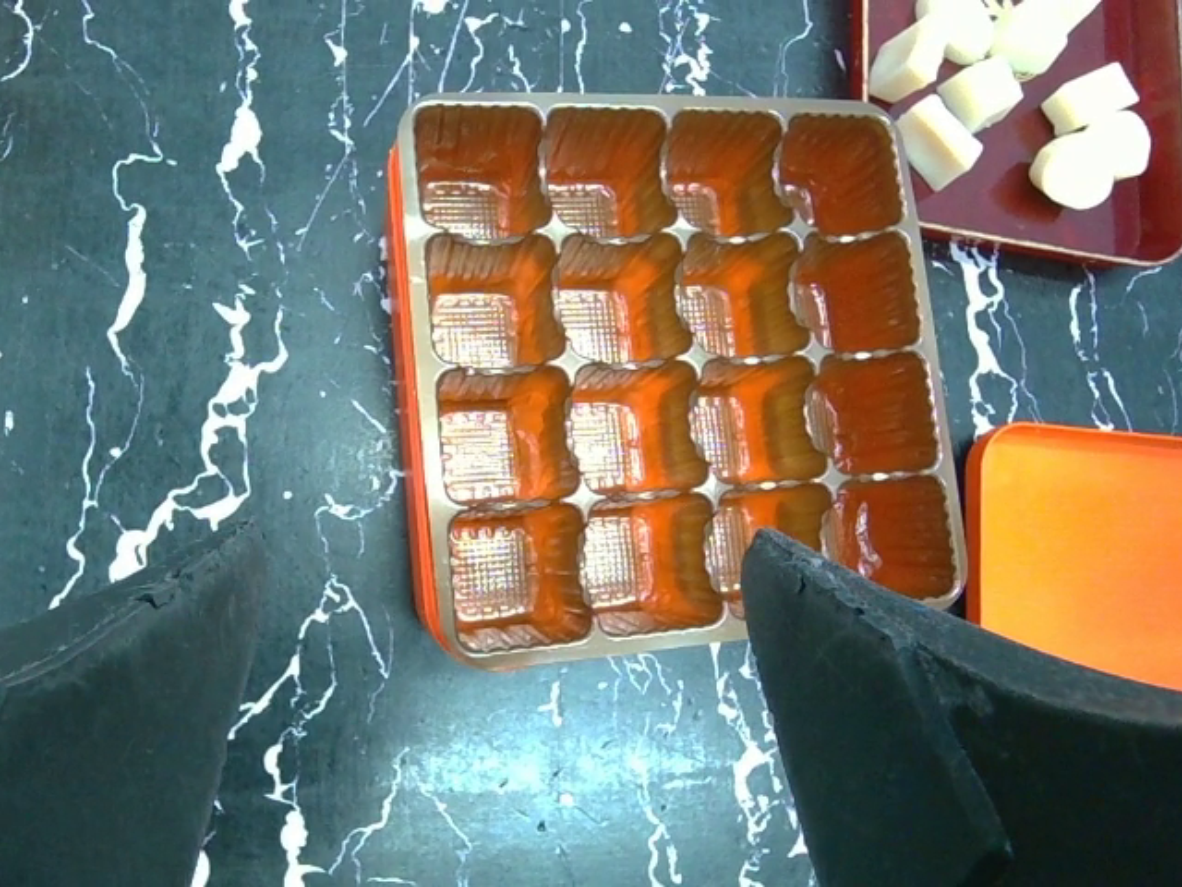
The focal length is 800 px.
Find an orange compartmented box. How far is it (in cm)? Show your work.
Location: (667, 346)
Endpoints: (650, 96), (694, 641)
Size in the image = √((694 - 650)² + (641 - 96)²) = 547 px
True size ≈ 17.7 cm
Depth = focal length × true size / size in the image = 800 × 17.7 / 547 = 25.9 cm
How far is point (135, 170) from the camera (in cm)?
29.6
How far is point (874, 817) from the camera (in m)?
0.095
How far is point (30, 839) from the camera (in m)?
0.077
